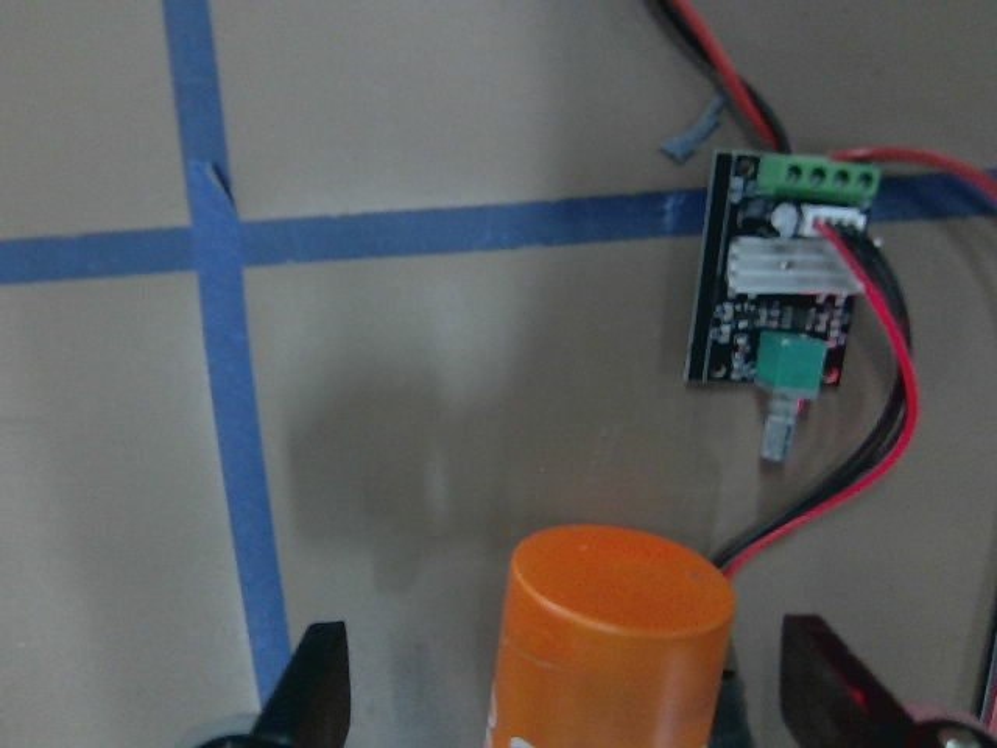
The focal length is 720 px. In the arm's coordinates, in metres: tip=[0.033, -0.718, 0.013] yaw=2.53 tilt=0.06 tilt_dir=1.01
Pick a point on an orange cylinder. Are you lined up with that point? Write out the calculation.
Orange cylinder: at (617, 619)
Spot straight below the gripper: (558, 635)
Gap right in the picture ≈ 0.009 m
Gap up in the picture ≈ 0.016 m
Picture right, in the arm's axes = (cos(yaw), sin(yaw)) = (cos(2.53), sin(2.53)) = (-0.819, 0.574)
Picture up, in the arm's axes = (-sin(yaw), cos(yaw)) = (-0.574, -0.819)
Move = gap right × picture right + gap up × picture up = 0.009 × (-0.819, 0.574) + 0.016 × (-0.574, -0.819) = (-0.017, -0.008) m
Goal = tip + move = (0.033, -0.718) + (-0.017, -0.008) = (0.016, -0.726) m
Length of the move = √((-0.017)² + (-0.008)²) = 0.019 m
Lined up (within 0.02 m)? 0.019 < 0.02, so yes
